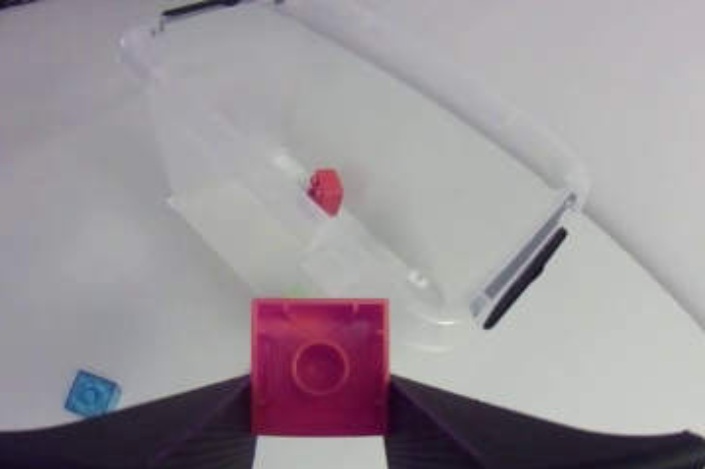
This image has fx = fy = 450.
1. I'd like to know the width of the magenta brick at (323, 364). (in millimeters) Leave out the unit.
32
